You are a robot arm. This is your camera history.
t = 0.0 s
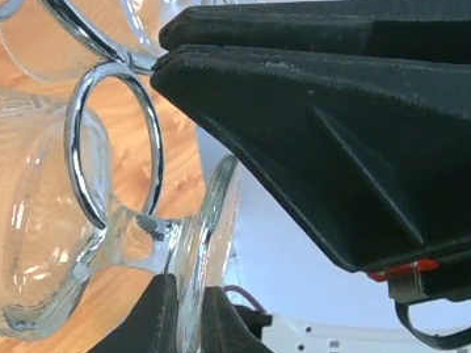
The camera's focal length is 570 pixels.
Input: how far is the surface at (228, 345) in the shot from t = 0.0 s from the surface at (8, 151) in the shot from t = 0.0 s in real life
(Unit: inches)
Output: Around 3.0 inches.
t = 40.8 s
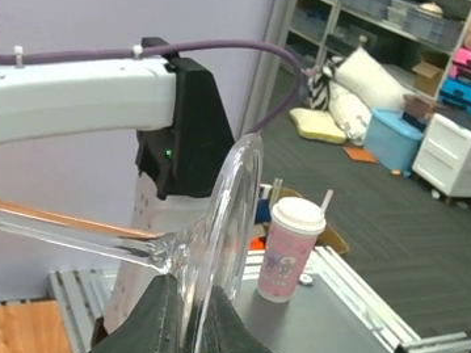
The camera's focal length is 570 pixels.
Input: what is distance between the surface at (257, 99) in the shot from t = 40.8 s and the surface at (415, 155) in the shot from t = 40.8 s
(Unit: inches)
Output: Best guess: 133.6 inches.
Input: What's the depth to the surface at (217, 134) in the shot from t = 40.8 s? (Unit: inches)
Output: The depth is 19.2 inches.
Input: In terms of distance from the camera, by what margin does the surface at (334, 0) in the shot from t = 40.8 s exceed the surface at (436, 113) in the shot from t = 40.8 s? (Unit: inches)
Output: The surface at (334, 0) in the shot from t = 40.8 s is farther by 46.6 inches.
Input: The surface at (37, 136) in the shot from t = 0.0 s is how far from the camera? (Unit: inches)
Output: It's roughly 5.4 inches from the lens.
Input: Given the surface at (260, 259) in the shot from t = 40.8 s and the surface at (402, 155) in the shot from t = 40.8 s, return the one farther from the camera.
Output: I'd go with the surface at (402, 155) in the shot from t = 40.8 s.
